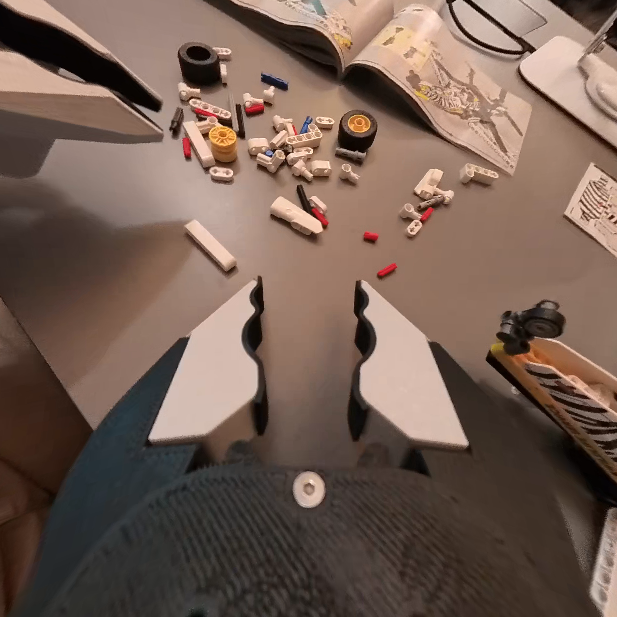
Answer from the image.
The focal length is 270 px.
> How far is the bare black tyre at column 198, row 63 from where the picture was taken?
199 mm
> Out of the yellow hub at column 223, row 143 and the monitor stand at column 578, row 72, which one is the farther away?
the monitor stand
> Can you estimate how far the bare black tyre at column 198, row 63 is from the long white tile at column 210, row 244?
152 mm
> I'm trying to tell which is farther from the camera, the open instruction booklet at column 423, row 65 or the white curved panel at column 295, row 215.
the open instruction booklet
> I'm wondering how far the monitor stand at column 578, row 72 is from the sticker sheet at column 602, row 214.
236 mm
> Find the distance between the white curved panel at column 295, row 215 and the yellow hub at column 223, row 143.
69 mm
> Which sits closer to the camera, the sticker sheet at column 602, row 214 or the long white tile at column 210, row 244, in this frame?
the long white tile
